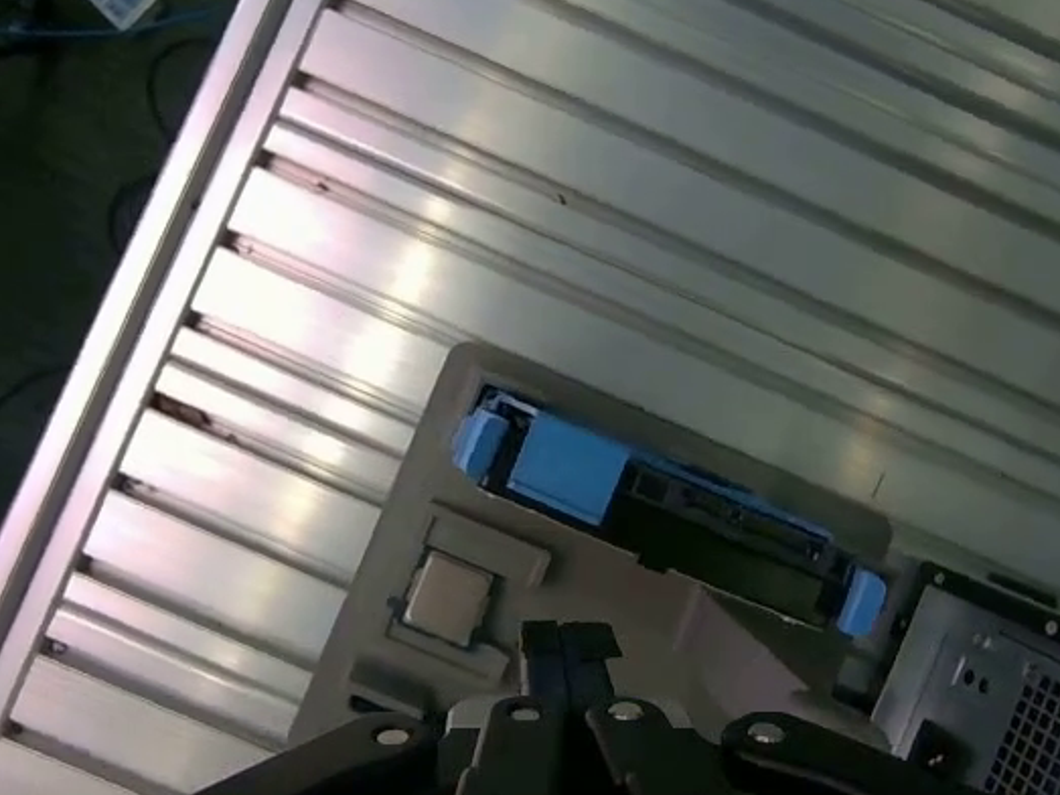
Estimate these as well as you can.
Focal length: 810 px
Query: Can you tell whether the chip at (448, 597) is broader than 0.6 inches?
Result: yes
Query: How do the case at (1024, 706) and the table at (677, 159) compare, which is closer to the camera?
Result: The nearer one is the case.
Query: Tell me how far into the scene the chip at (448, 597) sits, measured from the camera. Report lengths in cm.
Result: It's about 34.6 centimeters away.
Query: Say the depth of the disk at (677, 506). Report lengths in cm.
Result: 21.1 centimeters, roughly.
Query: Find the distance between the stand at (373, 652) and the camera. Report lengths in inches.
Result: It's about 13.8 inches away.
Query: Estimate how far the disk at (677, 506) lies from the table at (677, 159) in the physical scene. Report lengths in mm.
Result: Somewhere around 211 millimeters.
